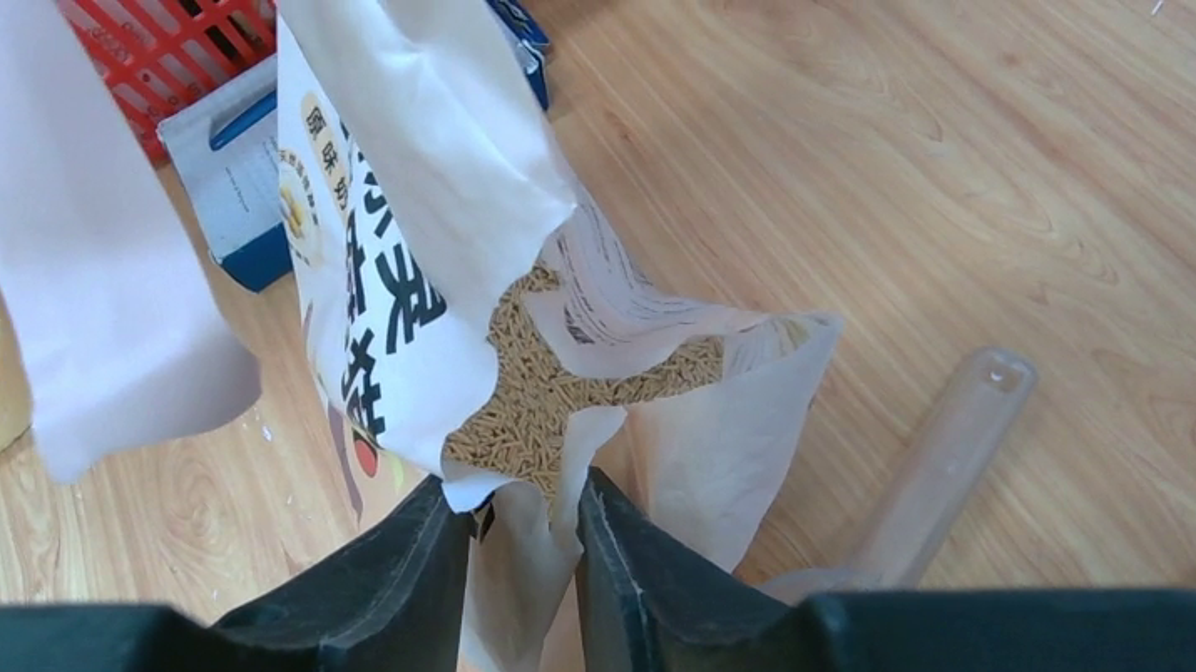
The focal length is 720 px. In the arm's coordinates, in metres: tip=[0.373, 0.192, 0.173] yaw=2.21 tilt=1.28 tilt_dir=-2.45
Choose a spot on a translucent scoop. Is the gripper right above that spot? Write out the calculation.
Translucent scoop: pixel (909, 522)
Going straight down, the gripper lands at: (496, 484)
Error right in the image ≈ 0.114 m
Error up in the image ≈ 0.012 m (measured in the arm's xy plane; from this camera angle, the point appears below the landing spot)
Image right, in the arm's axes = (cos(yaw), sin(yaw)) = (cos(2.21), sin(2.21)) = (-0.597, 0.803)
Image up, in the arm's axes = (-sin(yaw), cos(yaw)) = (-0.803, -0.597)
Move = error right × image right + error up × image up = 0.114 × (-0.597, 0.803) + 0.012 × (-0.803, -0.597) = (-0.078, 0.084) m
Goal = tip + move = (0.373, 0.192) + (-0.078, 0.084) = (0.295, 0.276) m
Length of the move = √((-0.078)² + 0.084²) = 0.115 m
Lined up (within 0.02 m)? 0.115 ≥ 0.02, so no
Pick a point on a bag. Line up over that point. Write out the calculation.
Bag: pixel (613, 358)
Going straight down, the gripper lands at: (496, 484)
Error right in the image ≈ 0.027 m
Error up in the image ≈ 0.018 m
Image right, in the arm's axes = (cos(yaw), sin(yaw)) = (cos(2.21), sin(2.21)) = (-0.597, 0.803)
Image up, in the arm's axes = (-sin(yaw), cos(yaw)) = (-0.803, -0.597)
Move = error right × image right + error up × image up = 0.027 × (-0.597, 0.803) + 0.018 × (-0.803, -0.597) = (-0.031, 0.011) m
Goal = tip + move = (0.373, 0.192) + (-0.031, 0.011) = (0.342, 0.203) m
Length of the move = √((-0.031)² + 0.011²) = 0.033 m
Lined up before moving (within 0.02 m)? 0.033 ≥ 0.02, so no
